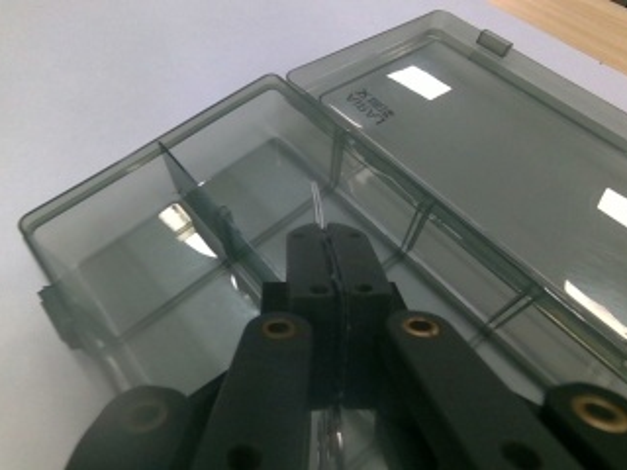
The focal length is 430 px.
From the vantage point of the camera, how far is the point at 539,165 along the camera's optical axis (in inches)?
8.90

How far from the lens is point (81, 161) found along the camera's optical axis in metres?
0.22

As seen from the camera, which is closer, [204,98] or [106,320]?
[106,320]

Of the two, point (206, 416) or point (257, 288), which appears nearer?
point (206, 416)

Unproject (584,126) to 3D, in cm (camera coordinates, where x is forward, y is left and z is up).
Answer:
(23.8, -14.6, 5.9)

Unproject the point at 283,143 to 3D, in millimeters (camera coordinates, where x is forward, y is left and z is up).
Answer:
(231, 17, 50)

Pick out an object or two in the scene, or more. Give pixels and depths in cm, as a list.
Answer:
- grey compartment box [116, 243]: 19.9 cm

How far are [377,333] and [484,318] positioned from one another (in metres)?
0.12

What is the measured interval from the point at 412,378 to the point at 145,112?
23.0cm

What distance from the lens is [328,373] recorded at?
8.0 cm

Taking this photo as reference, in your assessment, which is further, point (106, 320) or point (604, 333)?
point (106, 320)

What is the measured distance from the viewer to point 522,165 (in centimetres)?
22.6

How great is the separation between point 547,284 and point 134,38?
0.912 feet

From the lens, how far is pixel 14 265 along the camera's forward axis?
192mm

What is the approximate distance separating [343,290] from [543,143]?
0.20 m

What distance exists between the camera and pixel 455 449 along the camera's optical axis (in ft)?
0.16

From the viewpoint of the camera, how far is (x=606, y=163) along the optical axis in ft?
0.74

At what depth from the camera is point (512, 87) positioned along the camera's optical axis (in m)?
0.25
